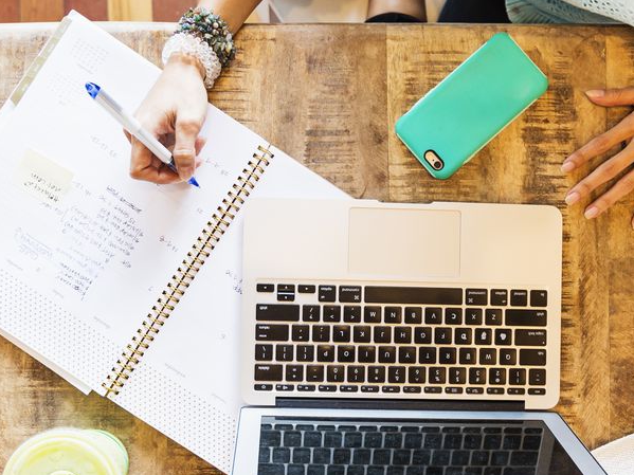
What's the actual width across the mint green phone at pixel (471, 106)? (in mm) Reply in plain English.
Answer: Close to 71 mm.
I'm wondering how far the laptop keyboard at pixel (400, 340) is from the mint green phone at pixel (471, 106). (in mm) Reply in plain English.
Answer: Just about 226 mm.
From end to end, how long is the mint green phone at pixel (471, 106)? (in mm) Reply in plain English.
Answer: Looks like 139 mm.
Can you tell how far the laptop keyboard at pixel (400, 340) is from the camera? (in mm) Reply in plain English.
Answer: Close to 1007 mm.
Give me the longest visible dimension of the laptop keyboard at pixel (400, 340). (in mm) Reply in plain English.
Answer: That's around 267 mm.
